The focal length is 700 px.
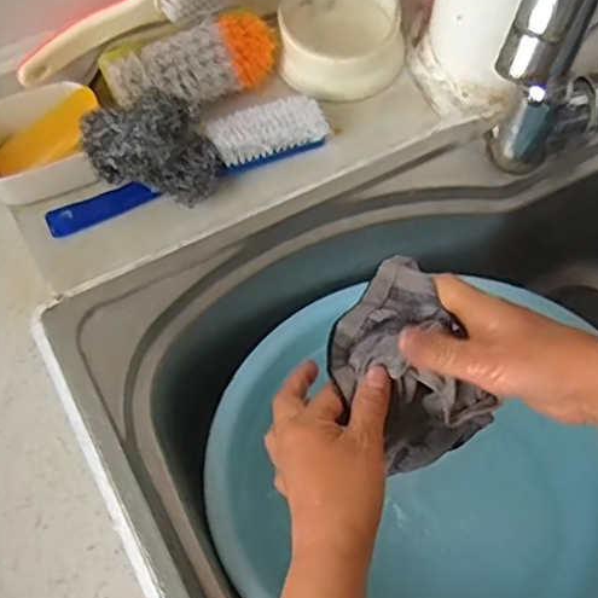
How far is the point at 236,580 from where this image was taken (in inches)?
18.94

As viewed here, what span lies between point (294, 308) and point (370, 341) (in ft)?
0.58

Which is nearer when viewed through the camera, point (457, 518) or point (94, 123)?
point (94, 123)

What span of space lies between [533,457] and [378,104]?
33.5 centimetres

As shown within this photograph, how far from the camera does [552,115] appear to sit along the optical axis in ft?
1.75

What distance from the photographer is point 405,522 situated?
59.1 cm

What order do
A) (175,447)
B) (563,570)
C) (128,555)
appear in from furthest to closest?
(563,570)
(175,447)
(128,555)

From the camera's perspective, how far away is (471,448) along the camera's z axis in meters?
0.62

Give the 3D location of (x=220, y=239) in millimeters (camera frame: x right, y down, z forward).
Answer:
(-60, -44, 551)

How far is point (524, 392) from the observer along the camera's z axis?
0.39 m

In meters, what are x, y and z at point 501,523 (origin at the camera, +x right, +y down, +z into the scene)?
(0.180, 0.199, 0.594)

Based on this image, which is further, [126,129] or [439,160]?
[439,160]

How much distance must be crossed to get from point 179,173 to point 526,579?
0.44 meters

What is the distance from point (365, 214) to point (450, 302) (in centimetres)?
15.9

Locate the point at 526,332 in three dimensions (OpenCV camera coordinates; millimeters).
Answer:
(128, 20, 390)

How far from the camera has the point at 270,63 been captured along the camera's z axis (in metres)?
0.61

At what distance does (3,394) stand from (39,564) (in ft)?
0.42

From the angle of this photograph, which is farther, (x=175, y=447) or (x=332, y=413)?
(x=175, y=447)

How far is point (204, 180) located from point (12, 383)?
0.691 ft

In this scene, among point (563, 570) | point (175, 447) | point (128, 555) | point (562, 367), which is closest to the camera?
point (562, 367)

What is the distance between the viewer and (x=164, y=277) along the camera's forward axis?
0.54 m

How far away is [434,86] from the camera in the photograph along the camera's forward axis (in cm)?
62.2

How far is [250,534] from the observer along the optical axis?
1.680ft
